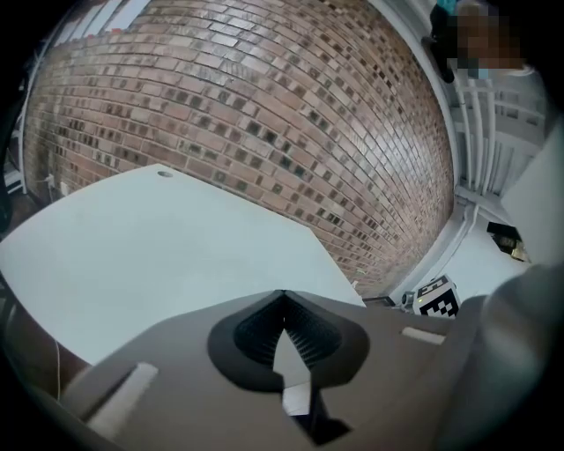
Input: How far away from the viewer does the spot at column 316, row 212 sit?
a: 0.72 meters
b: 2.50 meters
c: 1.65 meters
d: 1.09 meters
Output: a
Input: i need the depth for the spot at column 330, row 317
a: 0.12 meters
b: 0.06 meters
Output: b
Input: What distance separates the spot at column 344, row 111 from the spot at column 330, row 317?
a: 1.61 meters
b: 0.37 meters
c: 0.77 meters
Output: c
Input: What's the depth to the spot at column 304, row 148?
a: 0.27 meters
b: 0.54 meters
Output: b
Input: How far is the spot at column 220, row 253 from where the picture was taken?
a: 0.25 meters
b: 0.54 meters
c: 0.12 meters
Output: a
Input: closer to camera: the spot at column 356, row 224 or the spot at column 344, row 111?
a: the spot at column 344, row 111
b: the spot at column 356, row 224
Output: a
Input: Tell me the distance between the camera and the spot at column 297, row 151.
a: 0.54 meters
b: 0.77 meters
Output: a
